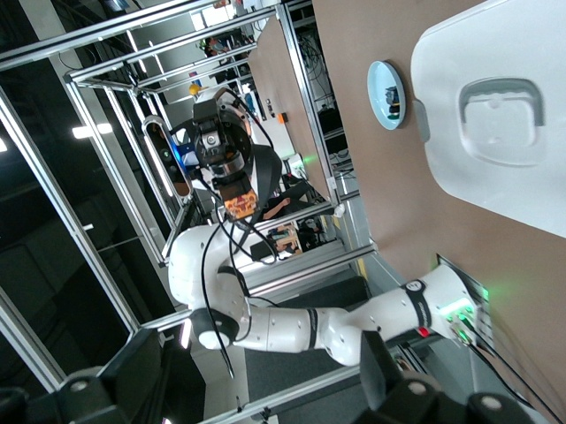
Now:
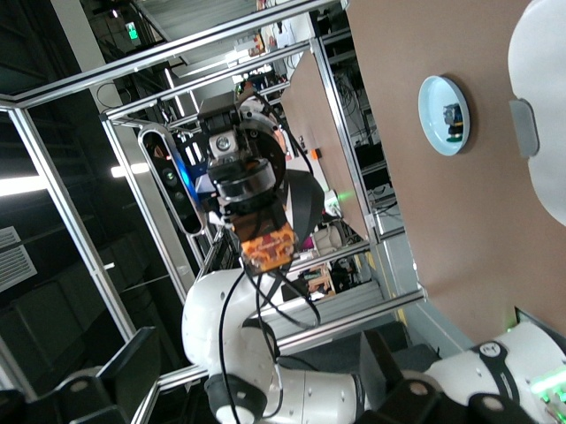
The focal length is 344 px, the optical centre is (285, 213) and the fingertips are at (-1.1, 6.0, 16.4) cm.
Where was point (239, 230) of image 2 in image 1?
[223, 194]
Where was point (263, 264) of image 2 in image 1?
[237, 214]
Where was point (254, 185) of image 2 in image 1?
[231, 168]
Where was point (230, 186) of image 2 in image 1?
[217, 168]
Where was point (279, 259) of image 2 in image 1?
[247, 211]
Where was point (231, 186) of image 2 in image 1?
[218, 168]
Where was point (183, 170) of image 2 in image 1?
[175, 149]
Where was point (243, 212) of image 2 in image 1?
[225, 183]
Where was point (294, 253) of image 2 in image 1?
[257, 208]
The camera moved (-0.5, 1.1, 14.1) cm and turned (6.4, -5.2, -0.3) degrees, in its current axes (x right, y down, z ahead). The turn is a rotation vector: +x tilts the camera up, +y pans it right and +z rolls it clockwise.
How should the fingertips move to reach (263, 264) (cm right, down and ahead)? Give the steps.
In image 1: (237, 214)
Lens distortion: small, but the parallax is too slight for a reliable depth
Estimated depth: about 19.9 cm
Right of the camera = (x - centre x) * depth / focal length = (263 - 285) * 19.9 / 344 = -1.3 cm
Down from the camera = (y - centre y) * depth / focal length = (264 - 213) * 19.9 / 344 = 3.0 cm
From the fingertips = (right, down, depth) - fingertips = (-1.3, 3.0, 19.9) - (-1.1, 6.0, 16.4) = (-0.2, -3.0, 3.5) cm
Between the fingers? no
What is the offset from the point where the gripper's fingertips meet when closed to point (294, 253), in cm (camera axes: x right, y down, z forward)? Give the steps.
In image 1: (257, 208)
Lens distortion: small
Without the rotation = (257, 208) rotated by (-6.4, 5.2, 0.3) degrees = (288, 246)
Disparity in y = 246 - 253 = -7 px, too small to triangulate
Estimated depth: about 20.2 cm
Right of the camera = (x - centre x) * depth / focal length = (294 - 285) * 20.2 / 344 = 0.5 cm
Down from the camera = (y - centre y) * depth / focal length = (253 - 213) * 20.2 / 344 = 2.3 cm
From the fingertips = (right, down, depth) - fingertips = (0.5, 2.3, 20.2) - (-1.1, 6.0, 16.4) = (1.6, -3.7, 3.8) cm
Between the fingers? no
